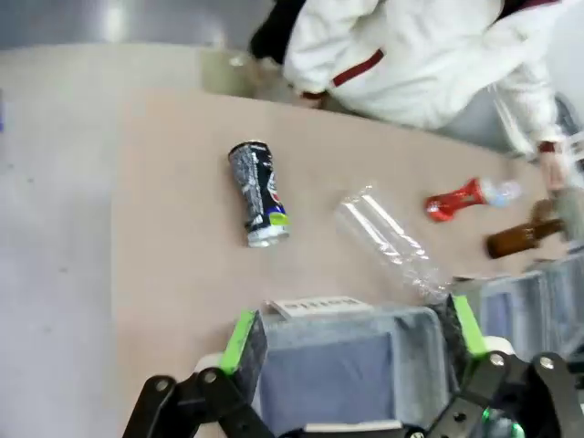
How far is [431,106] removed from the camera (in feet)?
2.22

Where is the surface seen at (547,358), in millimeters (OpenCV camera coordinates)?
(81, 42, 76)

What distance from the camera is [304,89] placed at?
27.66 inches

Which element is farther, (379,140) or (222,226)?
(379,140)

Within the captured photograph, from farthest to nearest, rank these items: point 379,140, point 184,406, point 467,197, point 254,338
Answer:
point 379,140 → point 467,197 → point 254,338 → point 184,406

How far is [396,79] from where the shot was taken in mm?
629

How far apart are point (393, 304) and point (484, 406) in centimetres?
45.5

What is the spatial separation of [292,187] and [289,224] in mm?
59

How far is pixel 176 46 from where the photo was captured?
150.7 centimetres

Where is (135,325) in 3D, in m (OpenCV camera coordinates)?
(-0.185, 0.120, 0.349)

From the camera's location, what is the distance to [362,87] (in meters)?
0.67

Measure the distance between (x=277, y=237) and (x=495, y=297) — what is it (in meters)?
0.49

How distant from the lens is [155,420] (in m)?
0.07

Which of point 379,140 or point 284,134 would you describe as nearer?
point 284,134

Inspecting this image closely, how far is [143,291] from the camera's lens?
36.6cm

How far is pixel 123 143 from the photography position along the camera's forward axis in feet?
1.34

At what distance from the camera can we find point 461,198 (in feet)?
1.70

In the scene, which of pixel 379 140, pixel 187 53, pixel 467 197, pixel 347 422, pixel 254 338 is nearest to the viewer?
pixel 254 338

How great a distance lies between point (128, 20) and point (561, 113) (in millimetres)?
2536

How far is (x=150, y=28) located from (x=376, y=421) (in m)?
1.98

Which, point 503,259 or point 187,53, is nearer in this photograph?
point 503,259

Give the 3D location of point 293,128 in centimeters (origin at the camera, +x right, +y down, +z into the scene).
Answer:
(0.2, -15.8, 53.0)

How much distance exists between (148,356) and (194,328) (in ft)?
0.22
